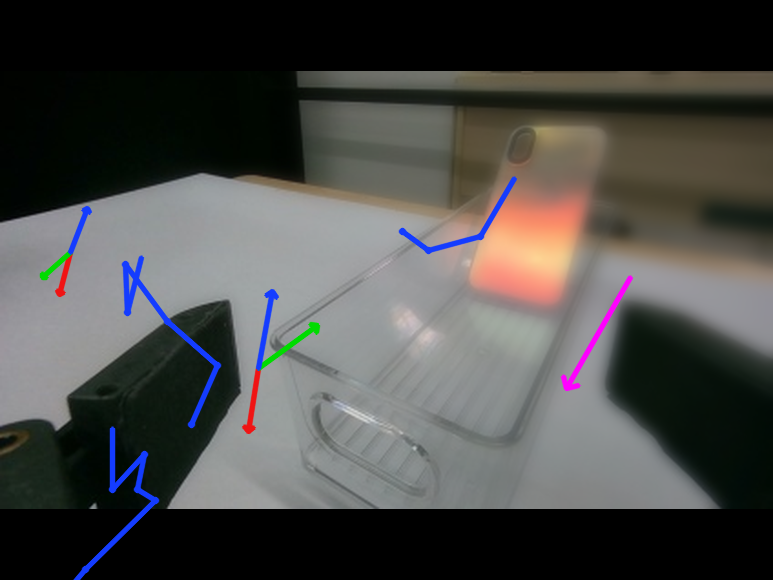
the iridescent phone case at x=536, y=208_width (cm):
7.1
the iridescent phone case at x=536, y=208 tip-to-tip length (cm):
14.2
